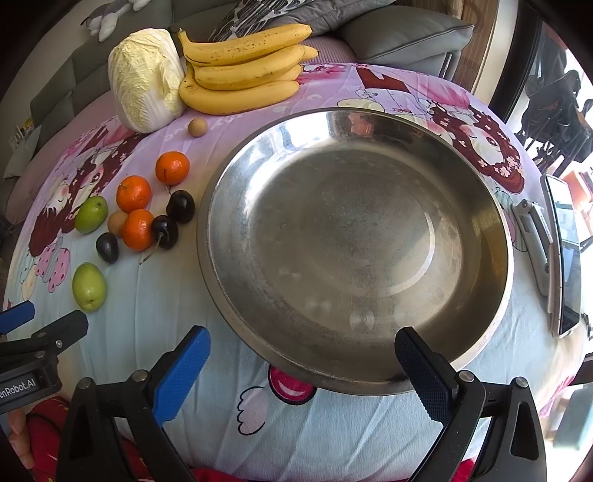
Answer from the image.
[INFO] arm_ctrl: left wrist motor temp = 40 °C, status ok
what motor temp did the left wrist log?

40 °C

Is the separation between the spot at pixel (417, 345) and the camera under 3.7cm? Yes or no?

no

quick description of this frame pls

Black gripper arms reach over a patterned tablecloth holding a large empty metal basin, bananas, a cabbage and several small round fruits, with a sofa behind.

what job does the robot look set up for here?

It looks like it's about to pick up produce, probably to put it in the empty metal basin.

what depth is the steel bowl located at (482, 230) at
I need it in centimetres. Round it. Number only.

14

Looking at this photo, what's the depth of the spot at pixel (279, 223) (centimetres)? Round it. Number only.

17

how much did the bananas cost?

The photo doesn't show a price, so I can't tell.

